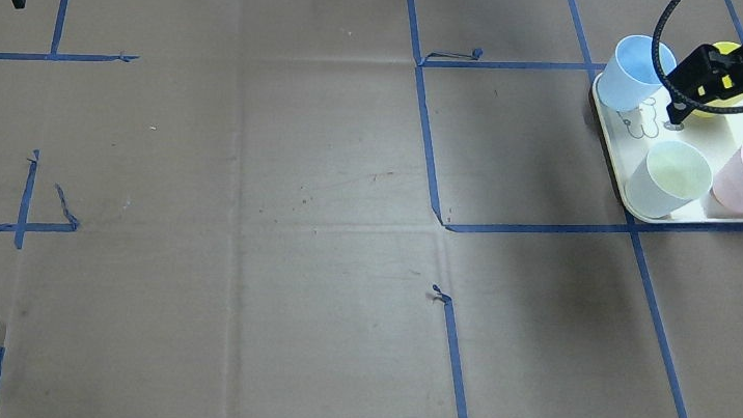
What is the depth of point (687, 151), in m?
0.94
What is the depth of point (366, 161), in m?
0.90
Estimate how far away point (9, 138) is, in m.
0.90
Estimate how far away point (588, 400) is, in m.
0.77
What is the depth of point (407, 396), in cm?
76.7
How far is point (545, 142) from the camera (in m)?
0.94
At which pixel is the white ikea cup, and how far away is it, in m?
(672, 174), 0.849 m
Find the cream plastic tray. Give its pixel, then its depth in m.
(630, 135), 0.943 m
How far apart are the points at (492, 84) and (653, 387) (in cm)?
40.8
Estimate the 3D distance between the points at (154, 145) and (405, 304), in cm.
35.9
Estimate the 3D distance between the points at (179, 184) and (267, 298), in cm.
17.6
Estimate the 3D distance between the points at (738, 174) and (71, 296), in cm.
78.1
